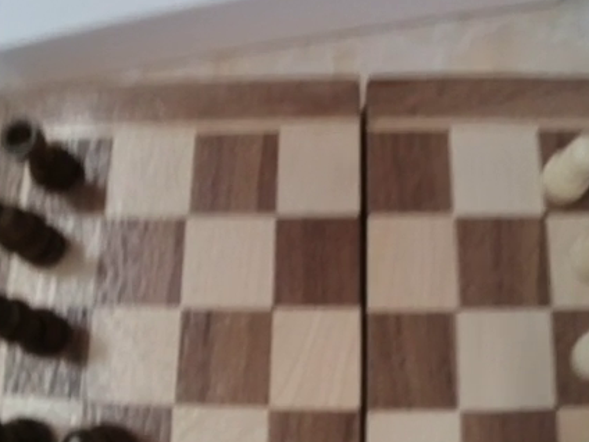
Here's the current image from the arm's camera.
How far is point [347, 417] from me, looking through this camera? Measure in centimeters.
around 21.0cm
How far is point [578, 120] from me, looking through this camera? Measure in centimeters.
around 23.2cm
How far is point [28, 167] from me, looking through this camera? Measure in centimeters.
around 24.7cm
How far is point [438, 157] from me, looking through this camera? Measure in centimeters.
around 23.2cm
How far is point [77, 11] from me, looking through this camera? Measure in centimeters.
around 29.4cm
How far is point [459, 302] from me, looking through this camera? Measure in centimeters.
around 21.7cm
